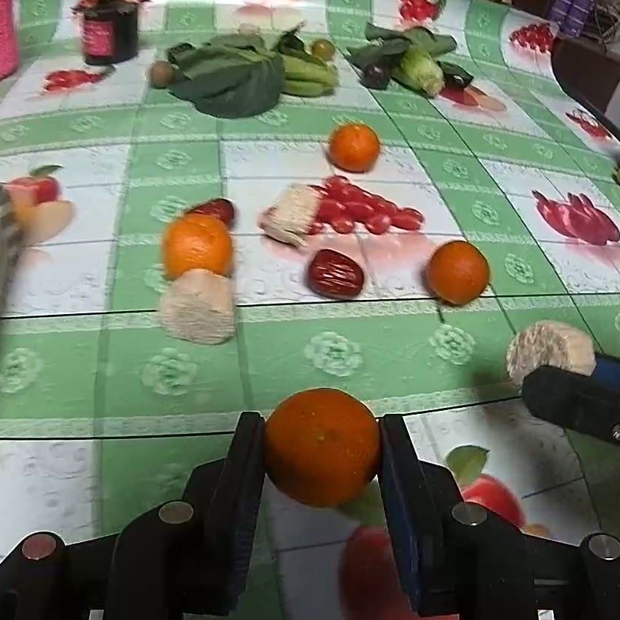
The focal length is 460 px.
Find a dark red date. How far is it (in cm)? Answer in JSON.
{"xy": [336, 273], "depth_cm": 20.2}
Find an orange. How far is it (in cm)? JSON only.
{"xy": [322, 444], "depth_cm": 10.4}
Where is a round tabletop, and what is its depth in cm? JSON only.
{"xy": [146, 384], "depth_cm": 17.0}
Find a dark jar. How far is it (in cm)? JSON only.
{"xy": [106, 21], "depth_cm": 31.6}
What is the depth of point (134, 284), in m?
0.199
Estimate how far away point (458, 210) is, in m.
0.279
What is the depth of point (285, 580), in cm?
13.2
